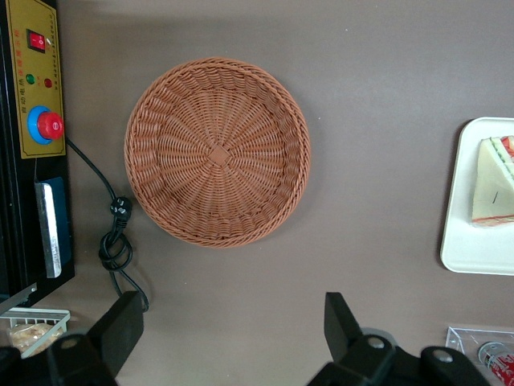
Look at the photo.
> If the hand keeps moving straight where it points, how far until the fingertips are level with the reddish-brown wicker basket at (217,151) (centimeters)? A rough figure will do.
Approx. 38 centimeters.
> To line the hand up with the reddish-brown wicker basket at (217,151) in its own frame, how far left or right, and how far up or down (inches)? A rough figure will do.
Left by 2 inches; up by 3 inches.
